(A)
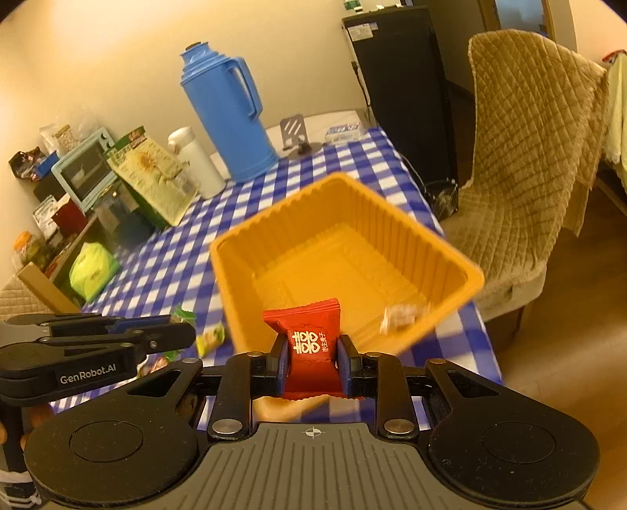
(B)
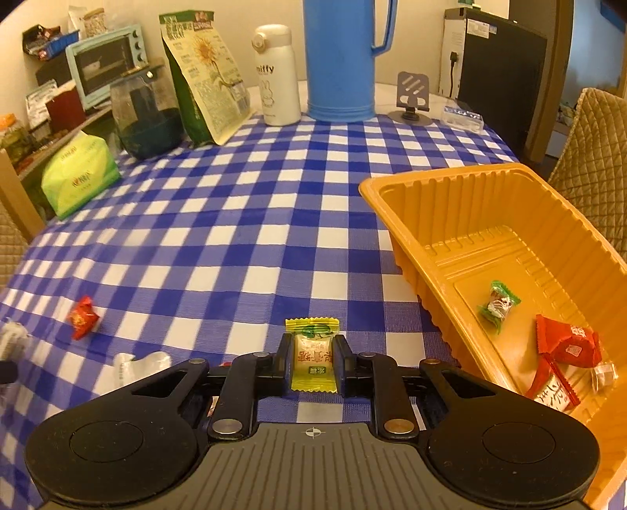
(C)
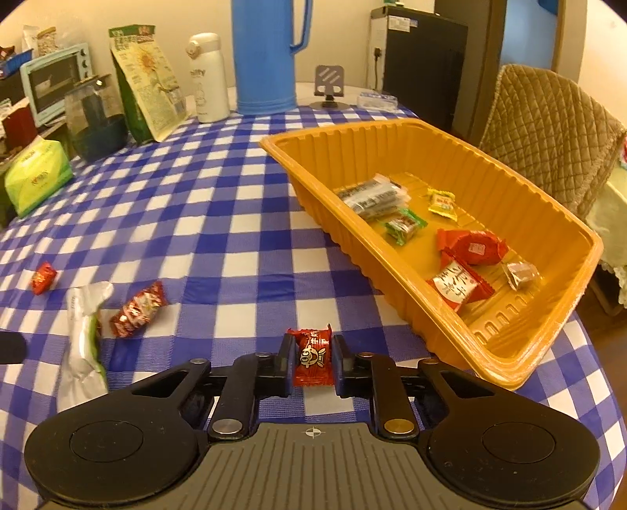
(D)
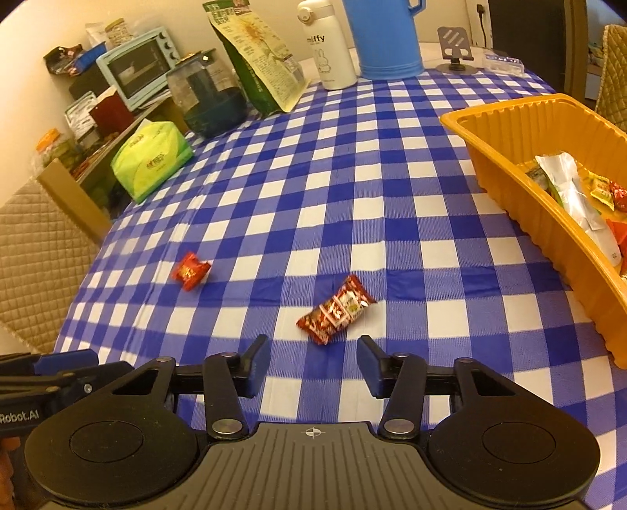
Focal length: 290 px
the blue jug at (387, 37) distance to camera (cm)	39.1
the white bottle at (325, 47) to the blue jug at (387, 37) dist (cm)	11.5
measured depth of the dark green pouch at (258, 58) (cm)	41.0
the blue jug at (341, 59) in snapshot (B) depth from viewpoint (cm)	39.6
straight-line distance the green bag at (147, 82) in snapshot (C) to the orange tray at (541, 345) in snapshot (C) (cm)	65.8
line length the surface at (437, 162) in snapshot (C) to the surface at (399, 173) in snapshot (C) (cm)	5.1
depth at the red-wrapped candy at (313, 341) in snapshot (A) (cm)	13.1
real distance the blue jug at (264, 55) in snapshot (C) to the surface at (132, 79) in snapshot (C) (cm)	25.1
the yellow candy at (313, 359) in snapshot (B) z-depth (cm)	13.0
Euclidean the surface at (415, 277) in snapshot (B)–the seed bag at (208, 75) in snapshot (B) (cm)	47.2
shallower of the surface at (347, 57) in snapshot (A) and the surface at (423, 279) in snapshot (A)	surface at (423, 279) in snapshot (A)
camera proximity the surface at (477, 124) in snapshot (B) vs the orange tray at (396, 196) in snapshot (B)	orange tray at (396, 196) in snapshot (B)
